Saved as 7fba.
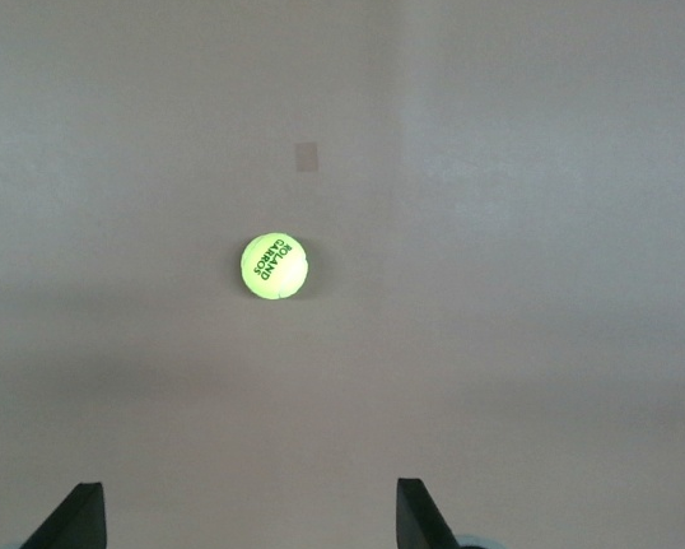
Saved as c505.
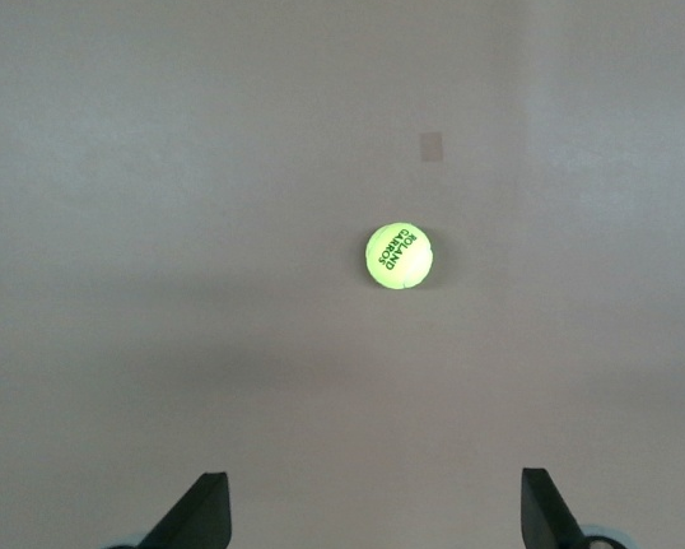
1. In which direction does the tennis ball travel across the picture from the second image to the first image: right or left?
Left.
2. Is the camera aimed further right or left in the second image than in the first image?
Left.
